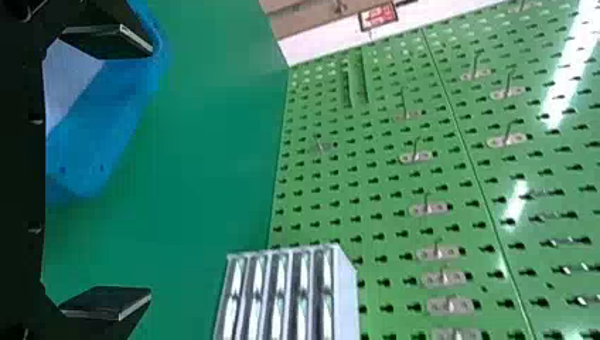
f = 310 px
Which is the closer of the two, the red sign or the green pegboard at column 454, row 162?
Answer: green pegboard
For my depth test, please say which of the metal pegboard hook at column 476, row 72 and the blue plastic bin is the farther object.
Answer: metal pegboard hook
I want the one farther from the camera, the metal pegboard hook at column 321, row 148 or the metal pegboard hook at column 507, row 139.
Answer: metal pegboard hook at column 321, row 148
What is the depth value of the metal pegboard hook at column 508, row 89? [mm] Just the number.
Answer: 759
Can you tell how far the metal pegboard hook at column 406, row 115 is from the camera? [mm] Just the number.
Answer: 843
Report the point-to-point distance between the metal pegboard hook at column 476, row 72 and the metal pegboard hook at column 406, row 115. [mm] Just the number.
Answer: 228
